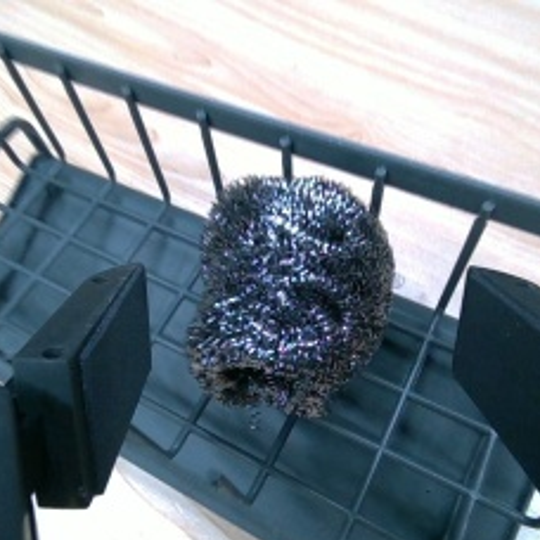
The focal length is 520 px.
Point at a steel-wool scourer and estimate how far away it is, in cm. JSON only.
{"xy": [294, 306], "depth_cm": 11.8}
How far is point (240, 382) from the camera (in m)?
0.13
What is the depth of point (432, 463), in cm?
16.1
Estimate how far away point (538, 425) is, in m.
0.08
